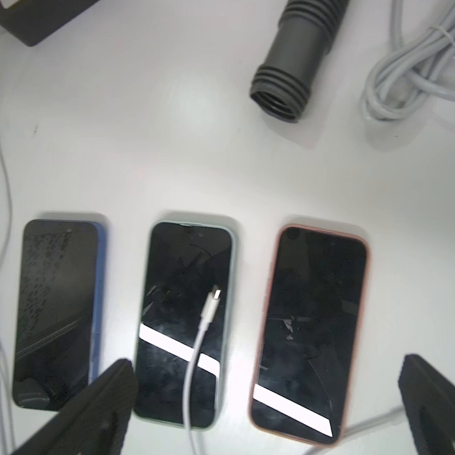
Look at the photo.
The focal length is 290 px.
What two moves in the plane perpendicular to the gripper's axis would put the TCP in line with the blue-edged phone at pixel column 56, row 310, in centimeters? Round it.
left 18, down 9
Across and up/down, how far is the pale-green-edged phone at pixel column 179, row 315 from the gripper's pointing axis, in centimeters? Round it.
left 7, down 8
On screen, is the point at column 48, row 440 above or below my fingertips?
below
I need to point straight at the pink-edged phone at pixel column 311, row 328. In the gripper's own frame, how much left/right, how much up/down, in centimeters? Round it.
right 3, down 9
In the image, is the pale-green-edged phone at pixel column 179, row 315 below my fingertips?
no
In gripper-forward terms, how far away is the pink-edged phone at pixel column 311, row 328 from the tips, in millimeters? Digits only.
98
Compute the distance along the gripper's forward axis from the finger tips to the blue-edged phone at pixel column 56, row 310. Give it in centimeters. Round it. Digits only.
12
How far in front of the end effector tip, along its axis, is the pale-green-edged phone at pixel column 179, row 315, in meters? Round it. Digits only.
0.11
